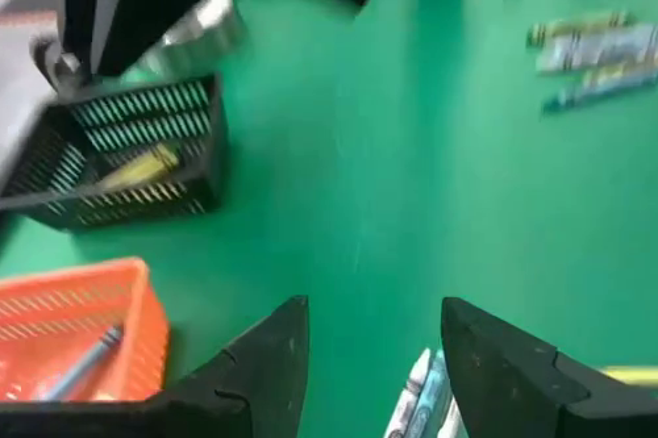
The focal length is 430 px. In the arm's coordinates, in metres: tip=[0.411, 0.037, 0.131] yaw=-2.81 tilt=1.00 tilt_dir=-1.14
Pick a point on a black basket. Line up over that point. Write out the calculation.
Black basket: at (95, 130)
Spot straight below the gripper: (399, 431)
Error right in the image ≈ -0.235 m
Error up in the image ≈ 0.239 m
Image right, in the arm's axes = (cos(yaw), sin(yaw)) = (cos(-2.81), sin(-2.81)) = (-0.946, -0.326)
Image up, in the arm's axes = (-sin(yaw), cos(yaw)) = (0.326, -0.946)
Move = error right × image right + error up × image up = -0.235 × (-0.946, -0.326) + 0.239 × (0.326, -0.946) = (0.300, -0.149) m
New position = tip + move = (0.411, 0.037) + (0.300, -0.149) = (0.711, -0.112) m
Distance to move = √(0.300² + (-0.149)²) = 0.335 m
Lined up before moving (within 0.02 m)? 0.335 ≥ 0.02, so no
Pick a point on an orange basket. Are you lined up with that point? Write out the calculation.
Orange basket: at (5, 330)
Spot straight below the gripper: (399, 431)
Error right in the image ≈ -0.241 m
Error up in the image ≈ 0.063 m
Image right, in the arm's axes = (cos(yaw), sin(yaw)) = (cos(-2.81), sin(-2.81)) = (-0.946, -0.326)
Image up, in the arm's axes = (-sin(yaw), cos(yaw)) = (0.326, -0.946)
Move = error right × image right + error up × image up = -0.241 × (-0.946, -0.326) + 0.063 × (0.326, -0.946) = (0.249, 0.019) m
New position = tip + move = (0.411, 0.037) + (0.249, 0.019) = (0.660, 0.056) m
Distance to move = √(0.249² + 0.019²) = 0.250 m
Lined up (within 0.02 m)? 0.250 ≥ 0.02, so no
